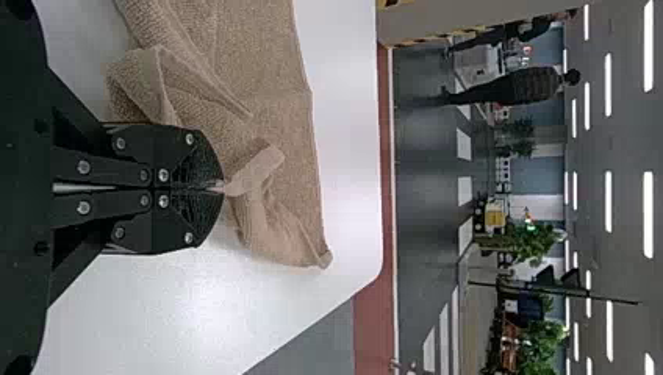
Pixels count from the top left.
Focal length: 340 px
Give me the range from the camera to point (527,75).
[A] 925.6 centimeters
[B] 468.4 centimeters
B
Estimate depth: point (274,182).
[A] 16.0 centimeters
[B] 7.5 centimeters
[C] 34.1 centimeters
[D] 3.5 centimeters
C
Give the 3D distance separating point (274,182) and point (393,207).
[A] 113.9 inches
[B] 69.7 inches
A
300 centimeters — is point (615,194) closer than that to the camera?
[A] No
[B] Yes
A
